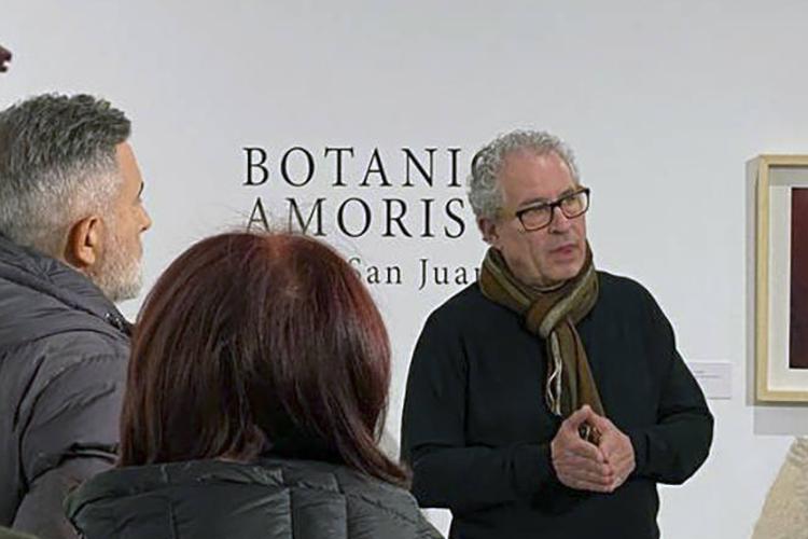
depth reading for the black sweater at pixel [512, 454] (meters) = 4.14
